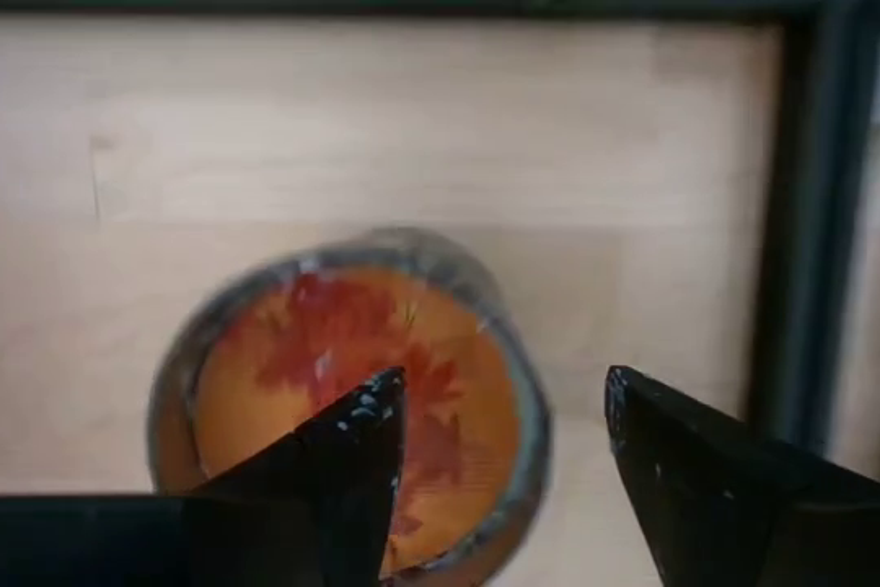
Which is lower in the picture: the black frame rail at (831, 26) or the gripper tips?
In the picture, the gripper tips appear lower than the black frame rail at (831, 26).
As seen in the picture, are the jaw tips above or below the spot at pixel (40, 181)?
The jaw tips appear below the spot at pixel (40, 181) in the picture.
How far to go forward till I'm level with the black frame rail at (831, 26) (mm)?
The along-axis distance from the fingertips to the black frame rail at (831, 26) works out to 79 mm.
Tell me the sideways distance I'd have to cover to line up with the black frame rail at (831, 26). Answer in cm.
The lateral shift required before the jaws line up with the black frame rail at (831, 26) is 10 cm right.
